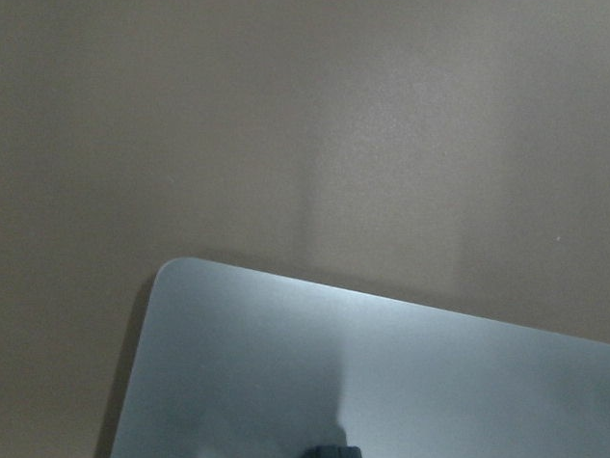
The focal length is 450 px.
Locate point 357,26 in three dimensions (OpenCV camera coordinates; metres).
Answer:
(0.023, -0.091, 0.201)

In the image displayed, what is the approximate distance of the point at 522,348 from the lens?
0.191 metres

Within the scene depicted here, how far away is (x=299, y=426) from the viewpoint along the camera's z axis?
160 mm

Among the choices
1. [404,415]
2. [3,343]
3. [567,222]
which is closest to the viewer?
[3,343]

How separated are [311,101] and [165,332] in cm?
10.8

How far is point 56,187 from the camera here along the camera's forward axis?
0.515 ft

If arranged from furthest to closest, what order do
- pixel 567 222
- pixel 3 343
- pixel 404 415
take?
pixel 567 222, pixel 404 415, pixel 3 343

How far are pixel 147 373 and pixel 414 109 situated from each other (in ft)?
0.505

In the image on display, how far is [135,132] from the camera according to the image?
16.7cm

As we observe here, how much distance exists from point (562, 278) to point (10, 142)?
0.237m

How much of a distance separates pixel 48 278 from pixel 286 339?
0.277 feet

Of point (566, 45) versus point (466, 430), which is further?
point (566, 45)

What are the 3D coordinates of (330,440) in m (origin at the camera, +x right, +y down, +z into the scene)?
(0.009, 0.076, 0.162)

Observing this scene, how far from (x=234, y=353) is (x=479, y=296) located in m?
0.110

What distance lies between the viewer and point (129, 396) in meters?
0.147

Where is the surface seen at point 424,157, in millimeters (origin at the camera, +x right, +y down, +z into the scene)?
(53, -32, 200)

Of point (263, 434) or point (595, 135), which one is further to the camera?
point (595, 135)

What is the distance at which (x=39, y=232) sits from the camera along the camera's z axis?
0.503 feet

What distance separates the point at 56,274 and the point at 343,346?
0.105 meters

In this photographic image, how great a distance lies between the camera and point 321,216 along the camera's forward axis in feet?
0.599

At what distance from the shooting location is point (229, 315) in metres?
0.160

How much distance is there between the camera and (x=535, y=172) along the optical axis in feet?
0.709

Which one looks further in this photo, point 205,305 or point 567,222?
point 567,222
